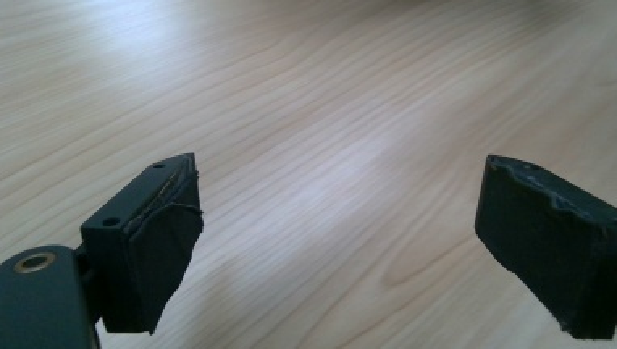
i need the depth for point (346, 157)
0.156 meters
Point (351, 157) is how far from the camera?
0.157 meters
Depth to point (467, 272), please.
0.136 meters
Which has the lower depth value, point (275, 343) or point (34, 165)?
point (275, 343)
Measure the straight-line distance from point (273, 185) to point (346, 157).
0.035 meters
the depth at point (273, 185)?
0.145 meters
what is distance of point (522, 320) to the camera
0.128 meters
